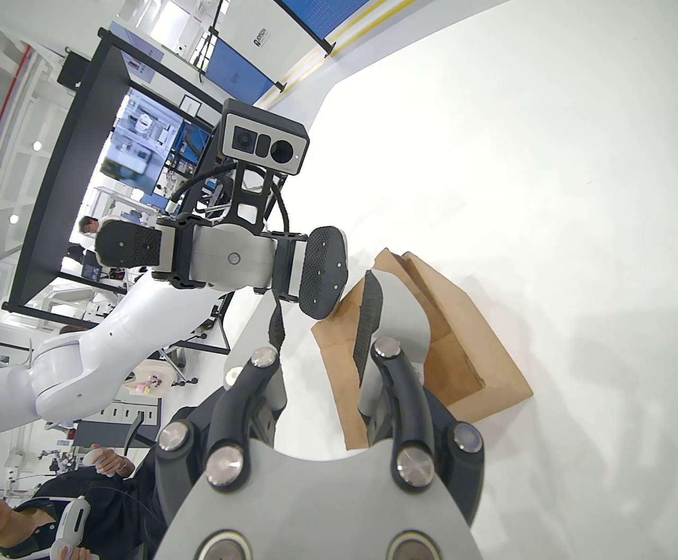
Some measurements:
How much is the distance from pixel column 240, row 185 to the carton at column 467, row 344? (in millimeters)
224mm
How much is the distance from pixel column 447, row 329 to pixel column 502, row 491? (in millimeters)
110mm
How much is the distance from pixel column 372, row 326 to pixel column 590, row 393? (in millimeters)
134mm
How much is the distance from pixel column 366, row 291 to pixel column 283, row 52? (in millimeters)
2682mm
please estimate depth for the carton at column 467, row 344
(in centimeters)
12.3cm
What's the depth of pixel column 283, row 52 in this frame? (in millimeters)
2029mm
